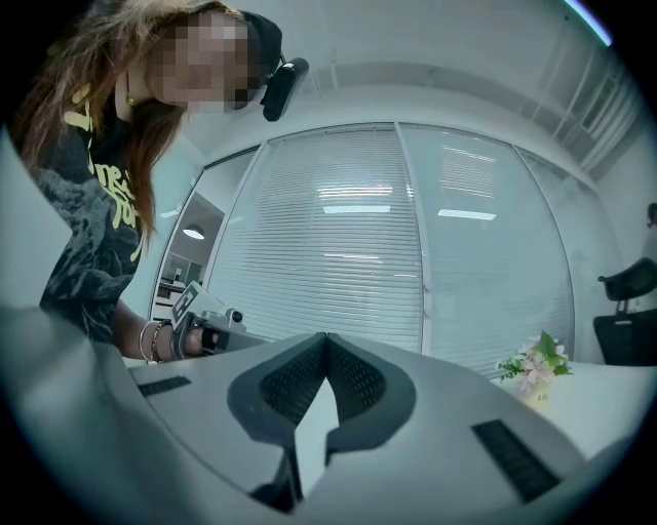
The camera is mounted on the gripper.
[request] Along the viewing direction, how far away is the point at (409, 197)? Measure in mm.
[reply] 682 millimeters.
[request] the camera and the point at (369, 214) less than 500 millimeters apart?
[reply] No.
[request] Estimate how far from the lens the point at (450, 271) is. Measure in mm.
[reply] 523 millimeters.
